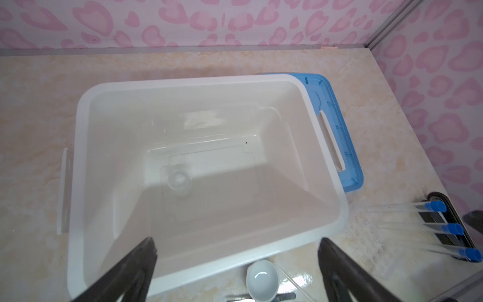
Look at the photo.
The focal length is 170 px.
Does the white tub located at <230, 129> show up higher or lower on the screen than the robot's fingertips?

higher

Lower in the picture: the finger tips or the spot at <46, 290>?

the spot at <46, 290>

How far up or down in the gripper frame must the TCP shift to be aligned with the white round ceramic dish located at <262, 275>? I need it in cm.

26.7 down

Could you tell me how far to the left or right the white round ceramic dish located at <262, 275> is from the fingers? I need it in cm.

5.6 right

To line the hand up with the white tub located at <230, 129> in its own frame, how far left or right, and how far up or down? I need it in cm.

0.6 left and 4.5 down

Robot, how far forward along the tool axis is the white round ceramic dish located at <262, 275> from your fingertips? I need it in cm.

13.2

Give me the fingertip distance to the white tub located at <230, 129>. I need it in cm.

30.7

